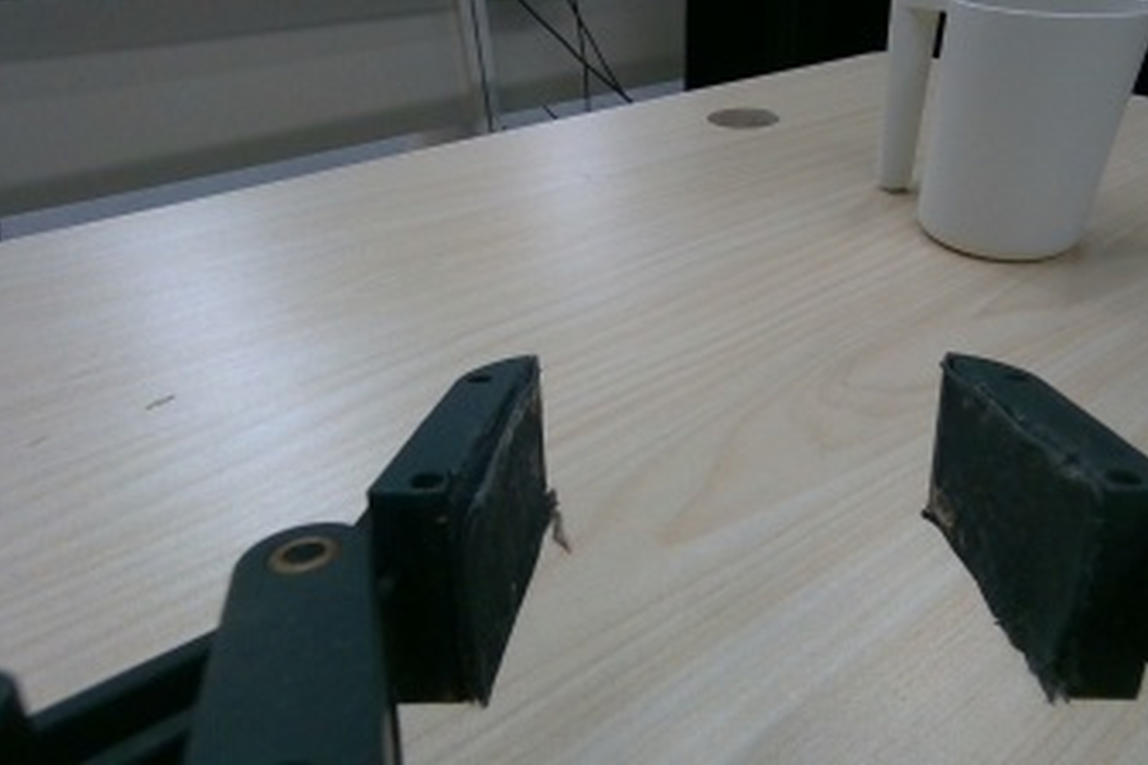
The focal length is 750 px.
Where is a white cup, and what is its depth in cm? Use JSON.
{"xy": [1043, 52], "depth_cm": 25.8}
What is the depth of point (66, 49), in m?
1.113
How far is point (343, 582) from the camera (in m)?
0.063
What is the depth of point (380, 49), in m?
1.388
